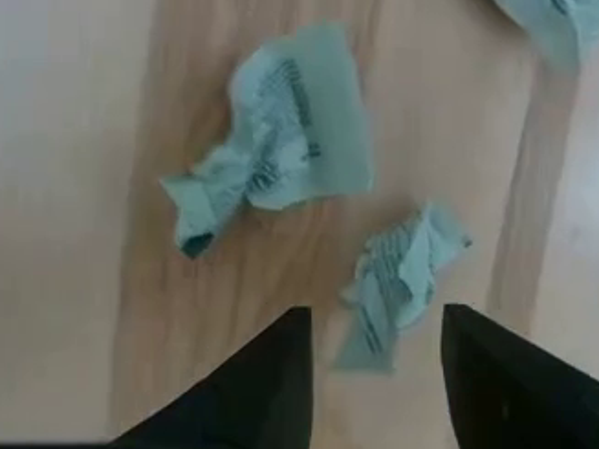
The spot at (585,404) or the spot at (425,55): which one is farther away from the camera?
the spot at (425,55)
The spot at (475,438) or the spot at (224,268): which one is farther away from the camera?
the spot at (224,268)
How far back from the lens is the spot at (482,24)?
about 137 millimeters
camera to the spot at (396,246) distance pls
about 131 millimeters
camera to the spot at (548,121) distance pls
about 148 millimeters
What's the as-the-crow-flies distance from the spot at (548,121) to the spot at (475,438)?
about 92 millimeters
